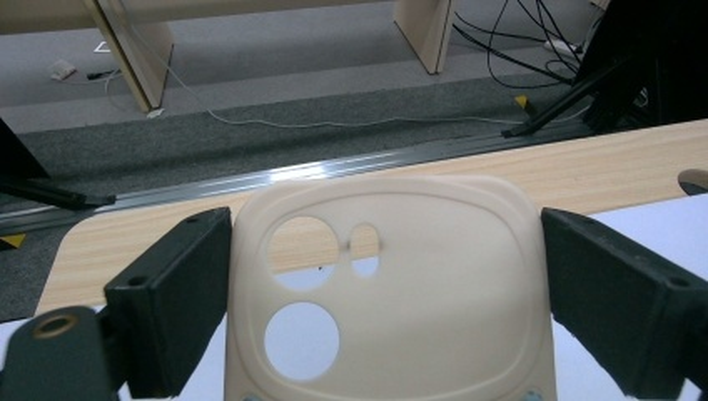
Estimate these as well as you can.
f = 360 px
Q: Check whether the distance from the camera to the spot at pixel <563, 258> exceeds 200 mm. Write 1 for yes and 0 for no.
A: 0
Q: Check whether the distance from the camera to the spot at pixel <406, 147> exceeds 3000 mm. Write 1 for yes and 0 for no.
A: 0
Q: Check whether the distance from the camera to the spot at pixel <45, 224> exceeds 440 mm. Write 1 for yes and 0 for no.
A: 1
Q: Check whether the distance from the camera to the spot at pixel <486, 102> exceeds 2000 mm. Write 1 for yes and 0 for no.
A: 0
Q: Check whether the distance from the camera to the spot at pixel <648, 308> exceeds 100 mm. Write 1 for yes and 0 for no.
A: 0
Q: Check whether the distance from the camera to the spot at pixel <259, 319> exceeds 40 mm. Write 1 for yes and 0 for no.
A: 1
